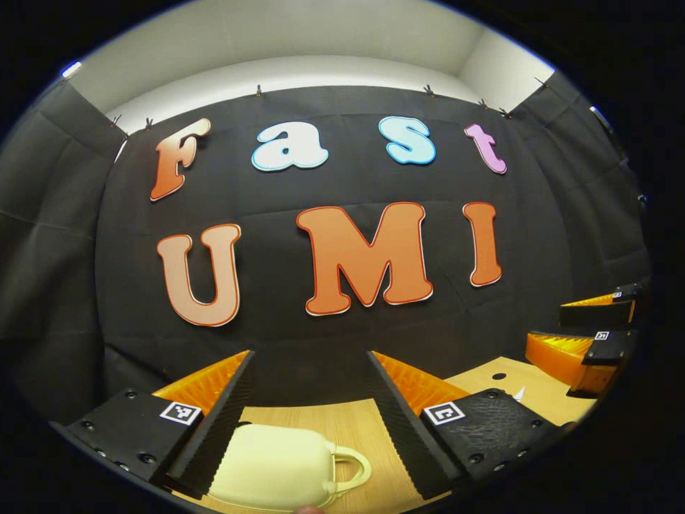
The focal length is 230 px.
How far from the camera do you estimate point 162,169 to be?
0.955 ft

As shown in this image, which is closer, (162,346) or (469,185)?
(162,346)

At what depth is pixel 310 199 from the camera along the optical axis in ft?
1.054

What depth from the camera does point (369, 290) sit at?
31.1 centimetres

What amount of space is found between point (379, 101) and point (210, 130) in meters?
0.364

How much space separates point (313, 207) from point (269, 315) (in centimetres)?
18.4

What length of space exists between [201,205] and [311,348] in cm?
29.3

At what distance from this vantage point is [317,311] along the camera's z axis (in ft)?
0.966

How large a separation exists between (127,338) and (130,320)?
0.149 feet

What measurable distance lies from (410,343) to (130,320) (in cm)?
47.5

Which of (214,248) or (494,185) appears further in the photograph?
(494,185)

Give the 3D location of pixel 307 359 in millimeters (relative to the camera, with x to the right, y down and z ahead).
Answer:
(-46, 165, 290)

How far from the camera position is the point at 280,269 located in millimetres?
296

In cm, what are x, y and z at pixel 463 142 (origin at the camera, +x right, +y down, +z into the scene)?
(29.8, -30.3, 42.3)

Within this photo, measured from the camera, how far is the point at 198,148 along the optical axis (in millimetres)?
306

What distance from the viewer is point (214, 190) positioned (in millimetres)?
299

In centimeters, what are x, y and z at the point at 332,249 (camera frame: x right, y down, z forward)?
(-1.3, -1.2, 31.0)

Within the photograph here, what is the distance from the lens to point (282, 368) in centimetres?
28.4

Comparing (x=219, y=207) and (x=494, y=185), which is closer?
(x=219, y=207)

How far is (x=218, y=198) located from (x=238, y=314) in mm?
198

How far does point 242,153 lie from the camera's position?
317 millimetres
